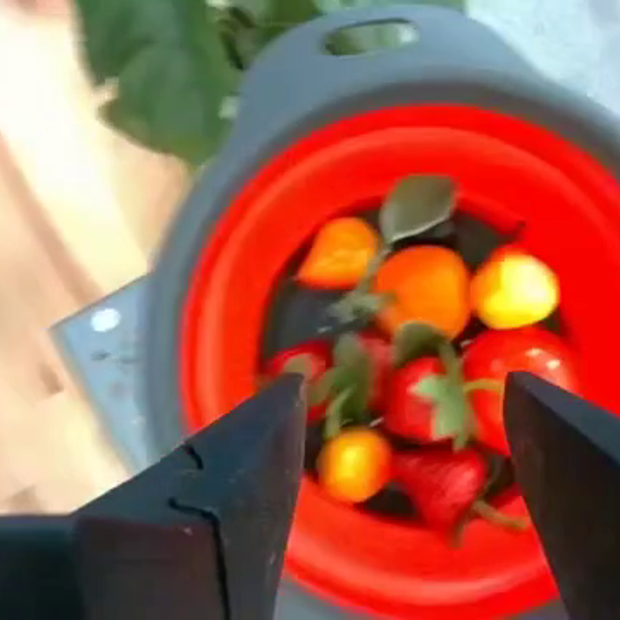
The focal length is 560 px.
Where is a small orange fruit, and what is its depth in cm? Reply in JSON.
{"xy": [422, 278], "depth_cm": 22.7}
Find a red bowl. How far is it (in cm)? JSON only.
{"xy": [379, 565], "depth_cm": 19.9}
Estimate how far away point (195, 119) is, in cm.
23.1
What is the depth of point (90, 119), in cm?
39.7
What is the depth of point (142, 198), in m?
0.39
